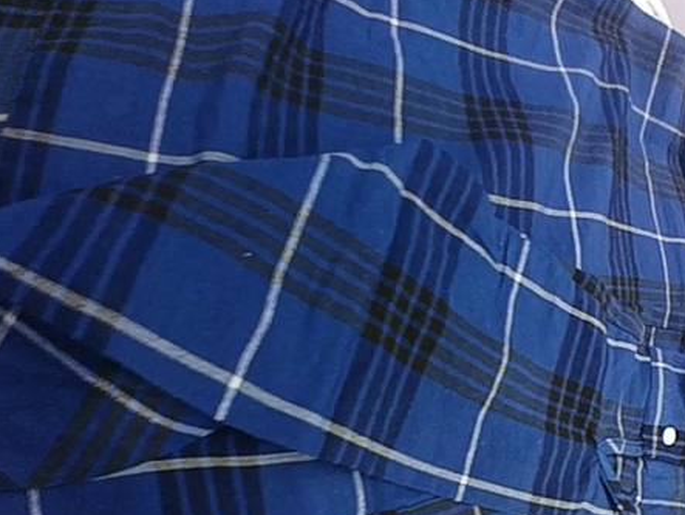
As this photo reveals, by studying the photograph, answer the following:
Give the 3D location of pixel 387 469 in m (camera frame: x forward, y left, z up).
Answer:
(0.201, -0.017, -0.087)

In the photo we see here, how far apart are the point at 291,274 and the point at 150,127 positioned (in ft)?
0.281

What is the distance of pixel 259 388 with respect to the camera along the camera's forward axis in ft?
0.551

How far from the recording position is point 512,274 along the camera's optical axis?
25.4 centimetres

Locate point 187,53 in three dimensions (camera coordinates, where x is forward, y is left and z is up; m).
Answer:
(0.209, 0.068, 0.088)

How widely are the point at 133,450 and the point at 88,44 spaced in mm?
159

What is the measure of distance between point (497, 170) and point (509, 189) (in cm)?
1.2

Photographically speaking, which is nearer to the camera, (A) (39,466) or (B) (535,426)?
(A) (39,466)

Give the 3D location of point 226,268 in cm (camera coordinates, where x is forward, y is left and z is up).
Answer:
(17.0, 3.8, -0.3)

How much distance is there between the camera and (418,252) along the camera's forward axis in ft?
0.726

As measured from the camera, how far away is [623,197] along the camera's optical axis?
0.337m

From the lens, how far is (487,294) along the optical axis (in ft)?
0.798

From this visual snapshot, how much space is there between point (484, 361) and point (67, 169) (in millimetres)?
198

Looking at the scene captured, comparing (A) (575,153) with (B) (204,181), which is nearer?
(B) (204,181)

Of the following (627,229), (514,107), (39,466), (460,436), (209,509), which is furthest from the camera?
(627,229)

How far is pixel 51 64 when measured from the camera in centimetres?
18.0

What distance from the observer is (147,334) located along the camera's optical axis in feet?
0.492

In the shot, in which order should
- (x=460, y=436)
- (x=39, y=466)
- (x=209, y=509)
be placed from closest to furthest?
(x=39, y=466)
(x=209, y=509)
(x=460, y=436)

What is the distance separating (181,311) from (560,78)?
11.17 inches

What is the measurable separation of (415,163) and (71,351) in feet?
0.538

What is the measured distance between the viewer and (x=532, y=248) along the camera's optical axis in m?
0.265

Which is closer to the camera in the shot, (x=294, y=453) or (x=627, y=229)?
(x=294, y=453)

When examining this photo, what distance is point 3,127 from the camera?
0.552 ft
